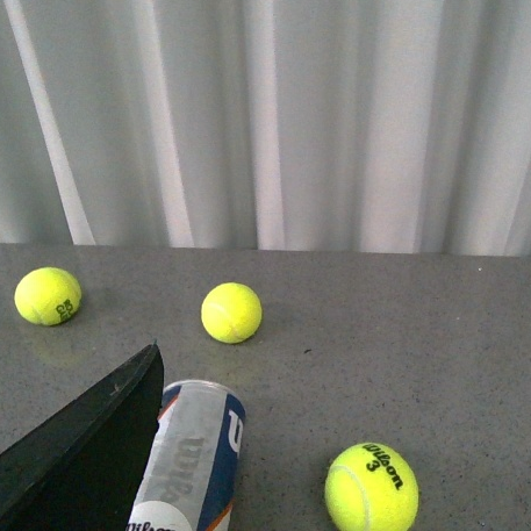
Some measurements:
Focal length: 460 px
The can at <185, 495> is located 25.4 cm from the end effector's fingertips.
